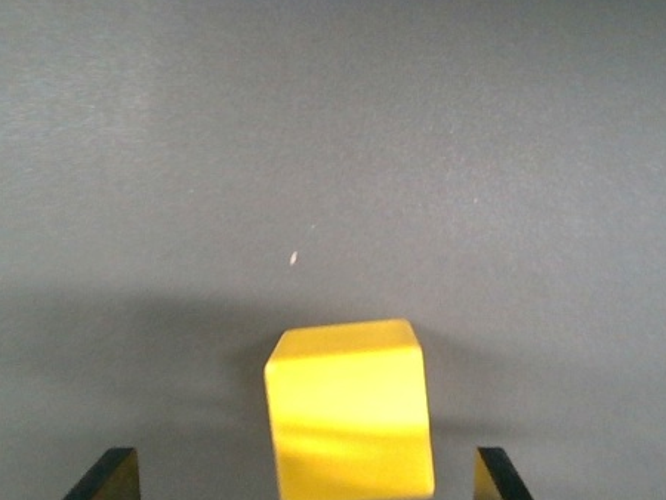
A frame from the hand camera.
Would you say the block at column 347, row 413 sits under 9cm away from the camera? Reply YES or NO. NO
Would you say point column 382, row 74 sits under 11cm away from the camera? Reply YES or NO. NO
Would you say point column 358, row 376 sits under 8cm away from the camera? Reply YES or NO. NO
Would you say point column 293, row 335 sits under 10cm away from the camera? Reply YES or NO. NO
